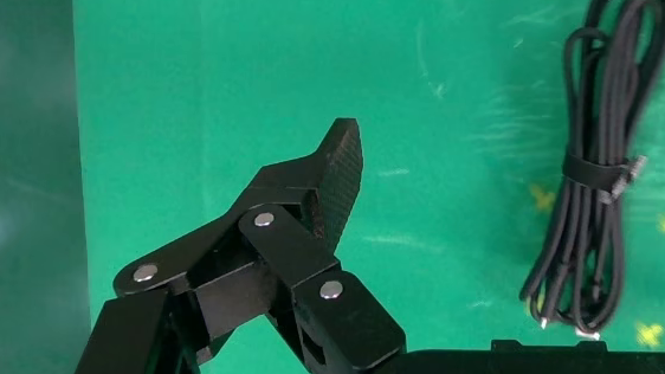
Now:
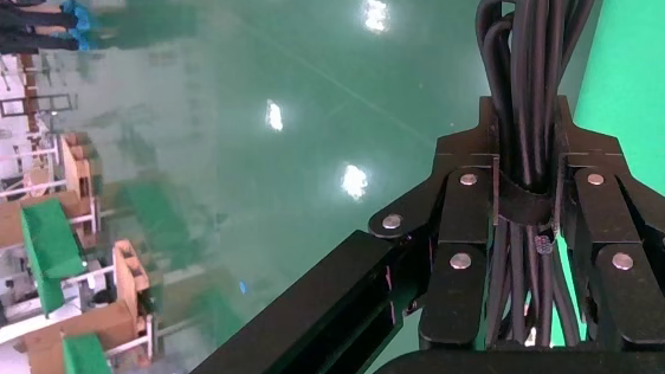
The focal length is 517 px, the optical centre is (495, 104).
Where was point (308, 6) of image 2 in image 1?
out of view
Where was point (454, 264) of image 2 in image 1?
on the gripper
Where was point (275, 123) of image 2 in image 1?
out of view
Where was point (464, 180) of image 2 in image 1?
on the gripper
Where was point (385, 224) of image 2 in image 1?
on the gripper
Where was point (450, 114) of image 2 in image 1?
out of view
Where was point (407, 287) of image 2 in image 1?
on the gripper
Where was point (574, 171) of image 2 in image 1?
on the gripper
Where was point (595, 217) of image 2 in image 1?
on the gripper
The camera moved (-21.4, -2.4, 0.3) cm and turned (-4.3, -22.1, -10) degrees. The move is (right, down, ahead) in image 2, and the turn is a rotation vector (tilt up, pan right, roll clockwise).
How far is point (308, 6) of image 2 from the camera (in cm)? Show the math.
In image 1: out of view, so can't triangulate
Depth ≈ 71.5 cm
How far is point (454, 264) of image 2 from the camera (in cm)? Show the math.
In image 1: it moves with the camera, so can't triangulate
Depth ≈ 9.4 cm
